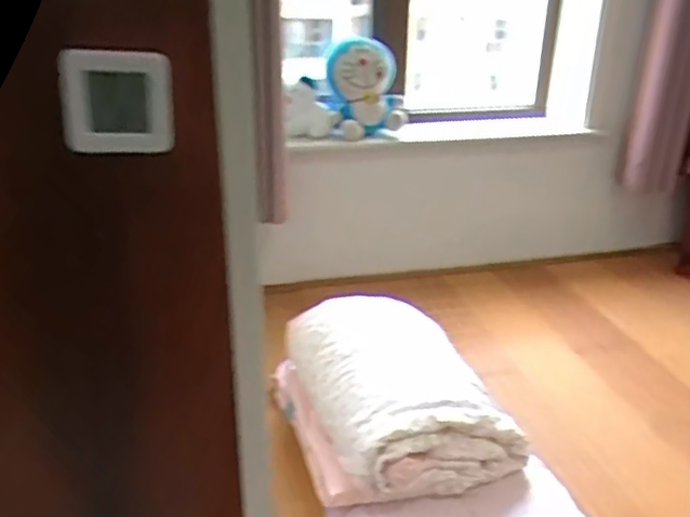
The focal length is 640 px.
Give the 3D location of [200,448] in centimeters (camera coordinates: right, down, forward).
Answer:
(-9.5, 12.5, 41.9)

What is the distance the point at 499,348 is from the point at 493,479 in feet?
2.310

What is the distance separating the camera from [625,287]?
2.209 metres

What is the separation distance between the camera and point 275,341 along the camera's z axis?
206.2 centimetres

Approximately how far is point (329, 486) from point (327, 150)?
1.423m

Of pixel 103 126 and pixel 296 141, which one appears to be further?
pixel 296 141

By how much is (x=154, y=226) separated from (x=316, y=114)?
6.596ft

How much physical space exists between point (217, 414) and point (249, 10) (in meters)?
1.660

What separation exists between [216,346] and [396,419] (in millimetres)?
730

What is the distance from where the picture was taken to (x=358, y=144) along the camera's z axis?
2.309 meters

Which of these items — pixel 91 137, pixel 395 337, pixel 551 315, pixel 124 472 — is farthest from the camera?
pixel 551 315

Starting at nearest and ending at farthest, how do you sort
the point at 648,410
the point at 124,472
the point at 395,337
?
the point at 124,472 < the point at 395,337 < the point at 648,410

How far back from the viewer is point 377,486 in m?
1.061

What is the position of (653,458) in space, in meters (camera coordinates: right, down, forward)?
(0.677, 0.438, 1.400)

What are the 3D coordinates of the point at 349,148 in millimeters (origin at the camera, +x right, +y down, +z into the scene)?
(18, -403, 2342)

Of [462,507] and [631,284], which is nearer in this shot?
[462,507]

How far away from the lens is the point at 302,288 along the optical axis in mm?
1947

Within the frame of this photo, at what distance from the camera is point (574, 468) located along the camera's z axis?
131.6 cm

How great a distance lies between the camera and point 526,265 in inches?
96.45

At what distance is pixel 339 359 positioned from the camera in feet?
4.107

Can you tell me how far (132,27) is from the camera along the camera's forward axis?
362 mm

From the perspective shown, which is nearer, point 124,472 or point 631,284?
point 124,472

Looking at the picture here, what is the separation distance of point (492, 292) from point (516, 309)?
12.6 cm
